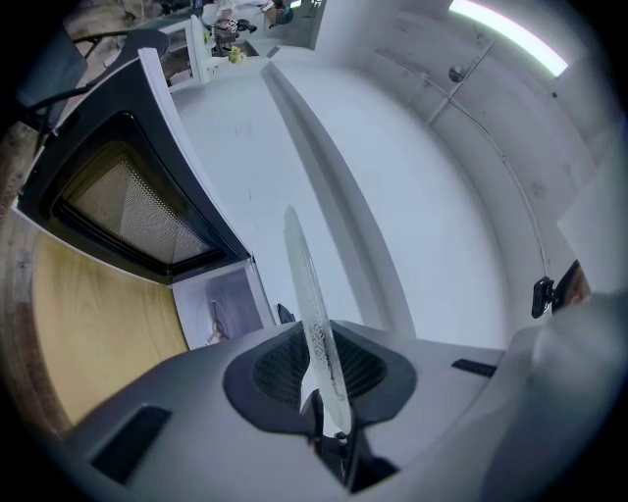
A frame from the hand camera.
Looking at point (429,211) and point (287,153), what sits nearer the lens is point (429,211).
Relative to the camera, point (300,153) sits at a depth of 865 mm.
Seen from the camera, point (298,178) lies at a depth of 808 mm.
